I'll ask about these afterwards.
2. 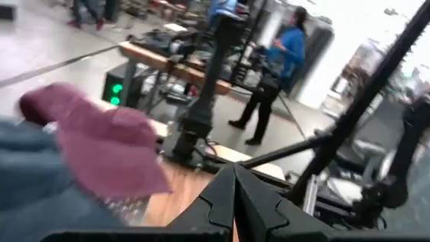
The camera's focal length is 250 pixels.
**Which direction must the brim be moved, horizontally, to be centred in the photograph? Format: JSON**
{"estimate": "right"}

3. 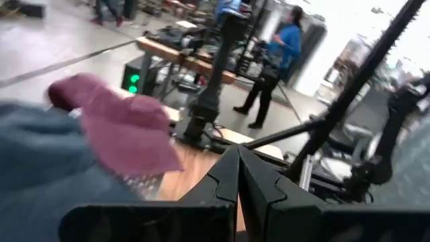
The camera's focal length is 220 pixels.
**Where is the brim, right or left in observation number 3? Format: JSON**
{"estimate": "left"}

